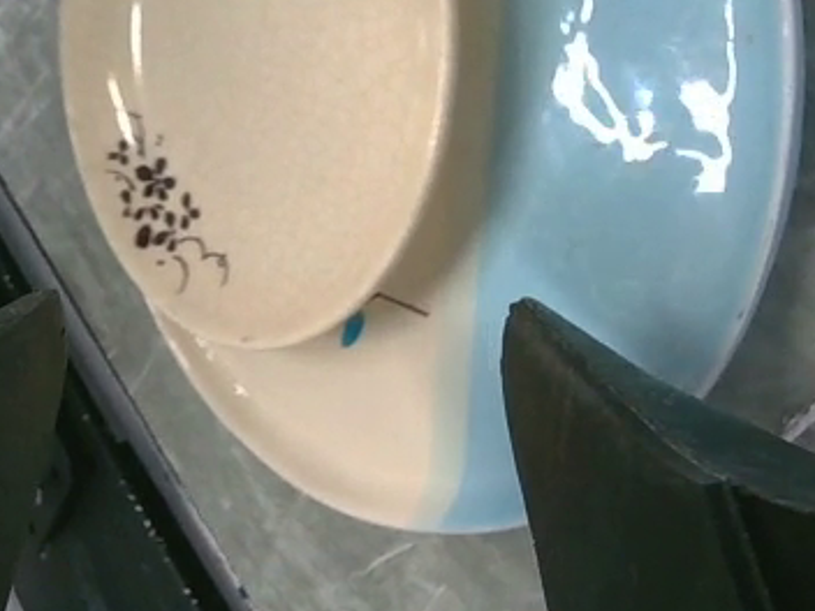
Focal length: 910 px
Prompt: Taking min over x of the image's centre point and the small cream floral plate near [272, 49], which would be picked, the centre or the object?
Response: the object

Prompt: If the goal is to get the cream-and-light-blue plate near [640, 119] farther from the photo's vertical midline, should I tap its left or right side?
Response: left

Prompt: If an object sitting exactly at the photo's centre swapped places with the small cream floral plate near [272, 49], which way would that object move, right or left?
Response: left

